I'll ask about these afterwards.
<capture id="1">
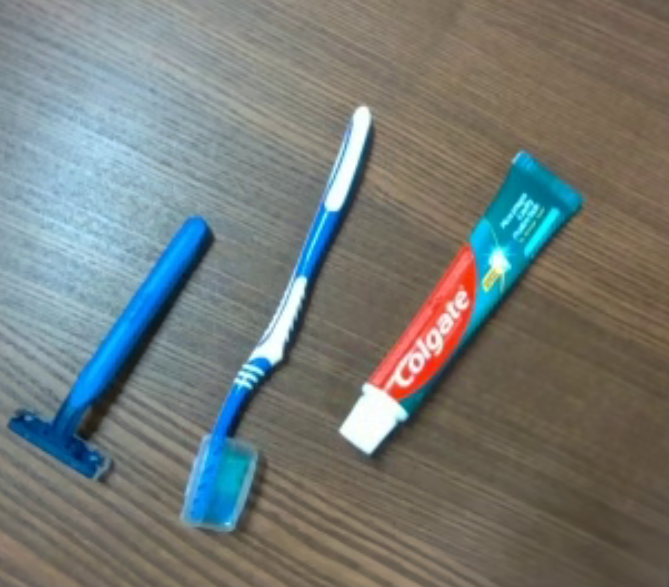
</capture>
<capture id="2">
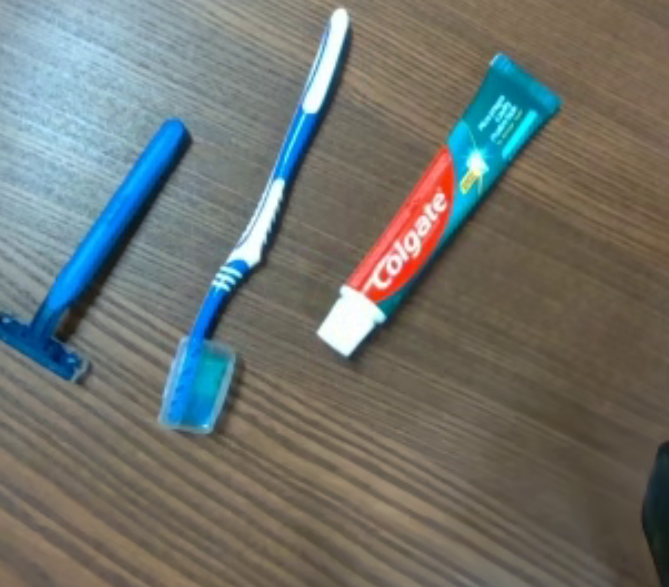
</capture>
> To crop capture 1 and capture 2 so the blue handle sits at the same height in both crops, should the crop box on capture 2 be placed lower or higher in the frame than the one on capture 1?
Higher
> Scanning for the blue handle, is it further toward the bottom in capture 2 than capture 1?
No
